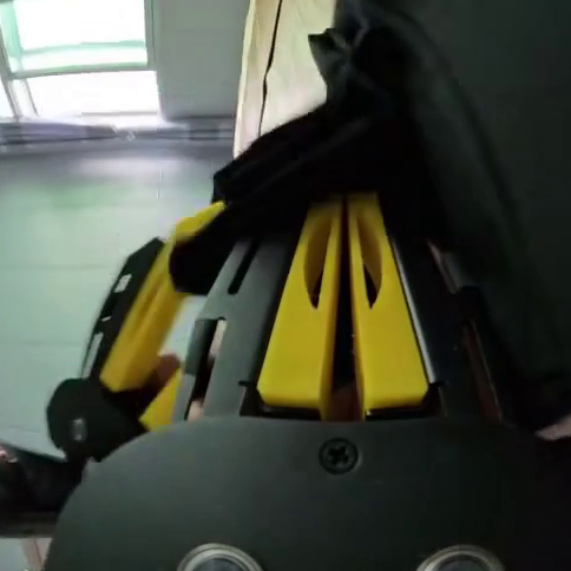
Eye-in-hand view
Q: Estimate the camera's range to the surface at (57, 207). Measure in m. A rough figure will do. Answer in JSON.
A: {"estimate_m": 2.7}
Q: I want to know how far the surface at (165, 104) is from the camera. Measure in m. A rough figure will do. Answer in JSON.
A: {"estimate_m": 2.4}
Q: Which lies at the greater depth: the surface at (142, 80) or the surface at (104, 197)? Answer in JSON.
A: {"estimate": "surface at (104, 197)"}
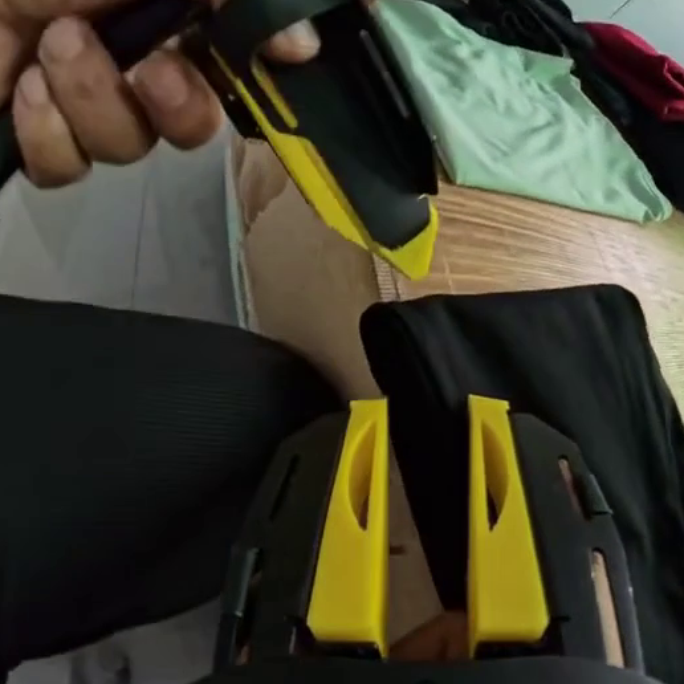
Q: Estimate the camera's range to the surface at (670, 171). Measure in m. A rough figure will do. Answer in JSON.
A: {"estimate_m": 0.5}
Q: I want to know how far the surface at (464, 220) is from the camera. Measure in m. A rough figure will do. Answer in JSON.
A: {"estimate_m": 0.3}
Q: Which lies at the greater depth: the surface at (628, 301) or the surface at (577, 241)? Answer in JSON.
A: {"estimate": "surface at (577, 241)"}
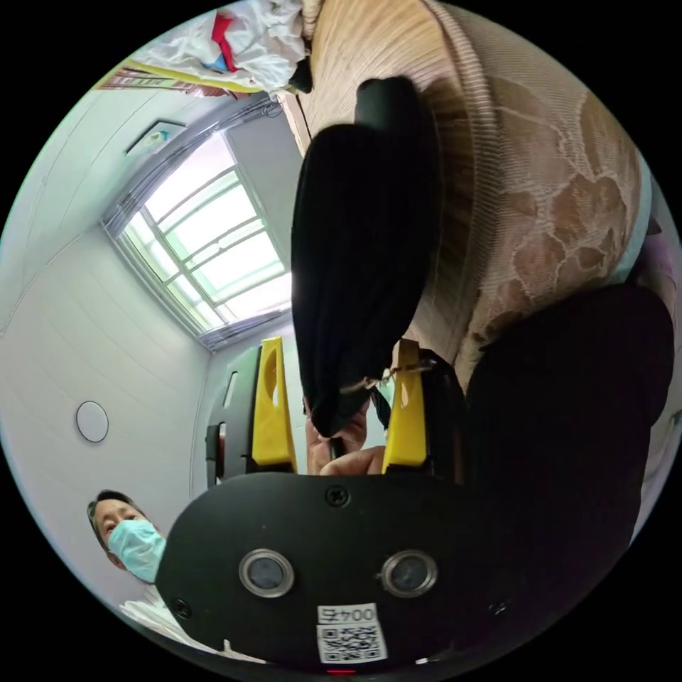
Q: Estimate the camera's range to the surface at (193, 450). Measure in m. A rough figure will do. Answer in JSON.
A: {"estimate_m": 2.5}
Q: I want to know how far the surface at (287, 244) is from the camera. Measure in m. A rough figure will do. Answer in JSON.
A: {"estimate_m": 2.5}
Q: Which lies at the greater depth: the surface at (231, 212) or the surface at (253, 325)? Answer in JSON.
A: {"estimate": "surface at (253, 325)"}
